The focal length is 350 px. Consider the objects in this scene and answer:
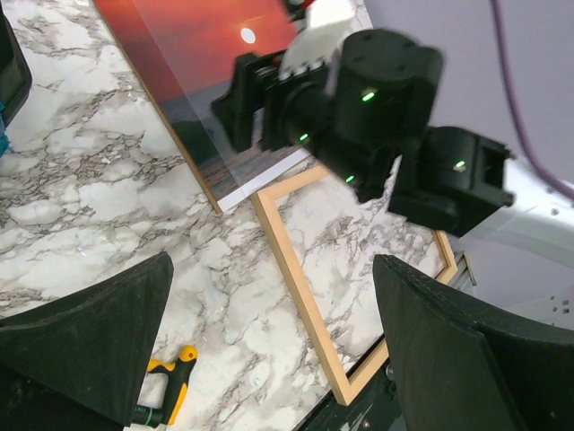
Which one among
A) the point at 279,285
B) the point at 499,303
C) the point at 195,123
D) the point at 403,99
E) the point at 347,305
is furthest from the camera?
the point at 499,303

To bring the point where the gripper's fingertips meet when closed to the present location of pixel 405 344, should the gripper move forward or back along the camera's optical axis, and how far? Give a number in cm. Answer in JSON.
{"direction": "back", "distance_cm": 3.8}

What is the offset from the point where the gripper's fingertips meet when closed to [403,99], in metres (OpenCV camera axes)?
(0.082, -0.098, 0.082)

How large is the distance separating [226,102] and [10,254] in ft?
0.795

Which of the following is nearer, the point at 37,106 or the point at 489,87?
the point at 37,106

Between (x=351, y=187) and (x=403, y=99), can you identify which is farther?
(x=351, y=187)

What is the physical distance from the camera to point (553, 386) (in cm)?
5.4

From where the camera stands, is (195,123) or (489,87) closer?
(195,123)

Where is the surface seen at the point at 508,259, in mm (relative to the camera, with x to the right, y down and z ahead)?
(494, 90, 782)

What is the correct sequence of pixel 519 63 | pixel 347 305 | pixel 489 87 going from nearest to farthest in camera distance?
pixel 347 305
pixel 519 63
pixel 489 87

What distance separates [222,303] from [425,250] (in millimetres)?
491

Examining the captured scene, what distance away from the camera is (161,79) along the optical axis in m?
0.426

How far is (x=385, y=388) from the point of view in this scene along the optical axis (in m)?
0.587

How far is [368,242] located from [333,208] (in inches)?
3.96

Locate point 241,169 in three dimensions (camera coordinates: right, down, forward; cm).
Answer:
(-6.4, -6.8, 47.4)

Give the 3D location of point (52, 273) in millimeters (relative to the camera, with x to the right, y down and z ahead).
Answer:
(-222, 50, 325)

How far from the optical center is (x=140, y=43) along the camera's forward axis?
1.363 feet

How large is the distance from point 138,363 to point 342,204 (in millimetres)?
512

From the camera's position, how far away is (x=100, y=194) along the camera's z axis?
0.364 meters

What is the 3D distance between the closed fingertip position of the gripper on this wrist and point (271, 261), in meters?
0.341

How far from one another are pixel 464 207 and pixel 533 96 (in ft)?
1.758

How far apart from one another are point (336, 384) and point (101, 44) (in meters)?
0.529

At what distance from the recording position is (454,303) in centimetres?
9.0

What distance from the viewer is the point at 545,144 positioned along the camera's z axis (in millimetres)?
657

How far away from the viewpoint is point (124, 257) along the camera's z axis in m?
0.367

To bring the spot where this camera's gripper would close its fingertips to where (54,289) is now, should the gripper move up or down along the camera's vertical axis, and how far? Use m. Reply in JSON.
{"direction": "down", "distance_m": 0.046}

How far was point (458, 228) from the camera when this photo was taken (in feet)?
0.963
